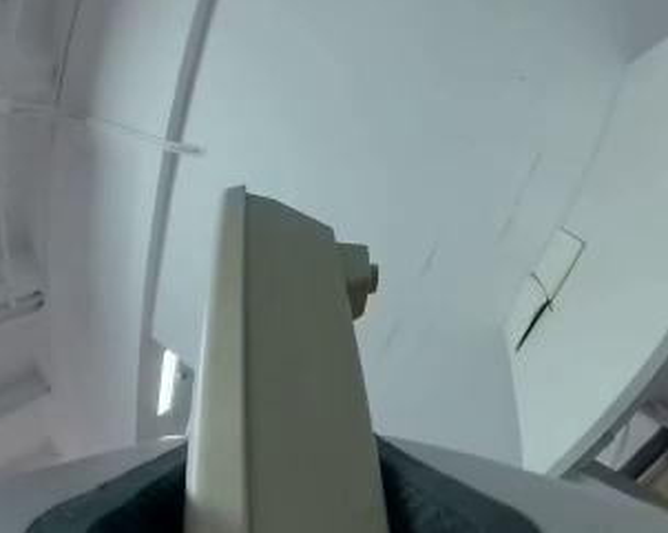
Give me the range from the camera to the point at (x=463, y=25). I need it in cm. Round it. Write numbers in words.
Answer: eighty-two centimetres
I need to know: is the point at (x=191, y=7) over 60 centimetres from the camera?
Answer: yes
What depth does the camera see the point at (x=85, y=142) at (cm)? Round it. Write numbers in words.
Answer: one hundred forty-seven centimetres
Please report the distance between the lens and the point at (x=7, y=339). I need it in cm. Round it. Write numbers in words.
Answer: two hundred nine centimetres
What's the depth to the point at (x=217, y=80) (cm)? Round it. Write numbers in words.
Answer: one hundred fifteen centimetres
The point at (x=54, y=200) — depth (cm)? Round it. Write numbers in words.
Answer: one hundred seventy-three centimetres
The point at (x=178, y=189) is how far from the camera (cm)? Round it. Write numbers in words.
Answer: one hundred thirty-six centimetres
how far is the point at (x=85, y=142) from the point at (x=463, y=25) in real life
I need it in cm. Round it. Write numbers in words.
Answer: one hundred eighty-five centimetres
